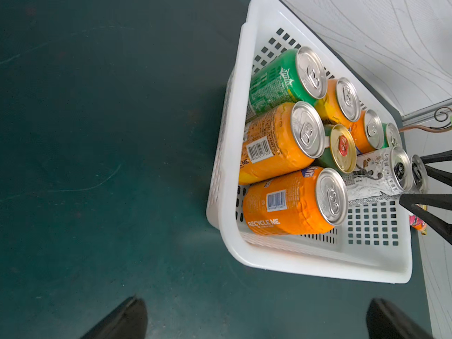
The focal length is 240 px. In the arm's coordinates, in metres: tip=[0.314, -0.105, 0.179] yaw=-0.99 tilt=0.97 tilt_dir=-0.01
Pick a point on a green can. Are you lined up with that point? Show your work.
Green can: at (292, 79)
Where the gripper would land if lowered vertically: (142, 278)
Offset right in the image ≈ 0.088 m
Offset up in the image ≈ 0.178 m
Image right, in the arm's axes = (cos(yaw), sin(yaw)) = (cos(-0.99), sin(-0.99)) = (0.549, -0.836)
Image up, in the arm's axes = (-sin(yaw), cos(yaw)) = (0.836, 0.549)
Move = offset right × image right + offset up × image up = 0.088 × (0.549, -0.836) + 0.178 × (0.836, 0.549) = (0.197, 0.024) m
Goal = tip + move = (0.314, -0.105) + (0.197, 0.024) = (0.511, -0.081) m
Distance to move = √(0.197² + 0.024²) = 0.198 m
Lined up (within 0.02 m)? 0.198 ≥ 0.02, so no
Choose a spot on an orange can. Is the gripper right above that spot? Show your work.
Orange can: at (297, 203)
Where the gripper would land if lowered vertically: (142, 278)
Offset right in the image ≈ 0.104 m
Offset up in the image ≈ 0.063 m
Image right, in the arm's axes = (cos(yaw), sin(yaw)) = (cos(-0.99), sin(-0.99)) = (0.549, -0.836)
Image up, in the arm's axes = (-sin(yaw), cos(yaw)) = (0.836, 0.549)
Move = offset right × image right + offset up × image up = 0.104 × (0.549, -0.836) + 0.063 × (0.836, 0.549) = (0.110, -0.052) m
Goal = tip + move = (0.314, -0.105) + (0.110, -0.052) = (0.424, -0.157) m
Distance to move = √(0.110² + (-0.052)²) = 0.122 m
Lined up (within 0.02 m)? 0.122 ≥ 0.02, so no
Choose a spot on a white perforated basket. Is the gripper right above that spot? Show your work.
White perforated basket: at (364, 250)
Where the gripper would land if lowered vertically: (142, 278)
Offset right in the image ≈ 0.331 m
Offset up in the image ≈ 0.025 m
Image right, in the arm's axes = (cos(yaw), sin(yaw)) = (cos(-0.99), sin(-0.99)) = (0.549, -0.836)
Image up, in the arm's axes = (-sin(yaw), cos(yaw)) = (0.836, 0.549)
Move = offset right × image right + offset up × image up = 0.331 × (0.549, -0.836) + 0.025 × (0.836, 0.549) = (0.203, -0.263) m
Goal = tip + move = (0.314, -0.105) + (0.203, -0.263) = (0.517, -0.368) m
Distance to move = √(0.203² + (-0.263)²) = 0.332 m
Lined up (within 0.02 m)? 0.332 ≥ 0.02, so no
